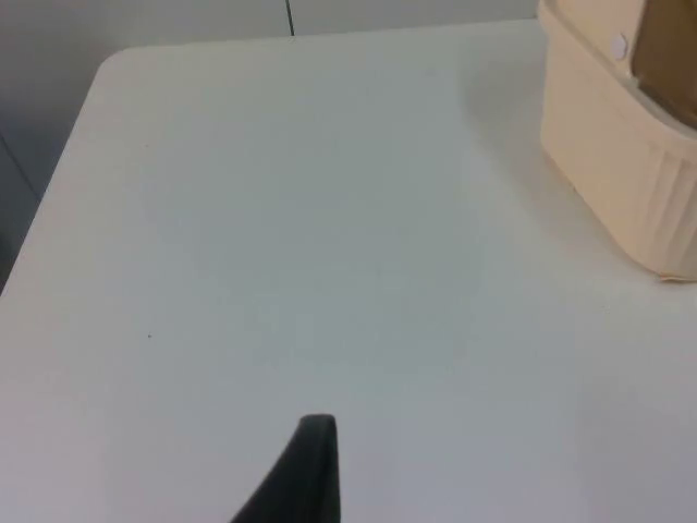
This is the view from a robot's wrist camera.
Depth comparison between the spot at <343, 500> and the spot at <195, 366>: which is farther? the spot at <195, 366>
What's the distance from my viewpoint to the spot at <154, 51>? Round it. 30 in
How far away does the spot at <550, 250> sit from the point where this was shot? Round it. 20 in
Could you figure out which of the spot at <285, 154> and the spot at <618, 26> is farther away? the spot at <285, 154>
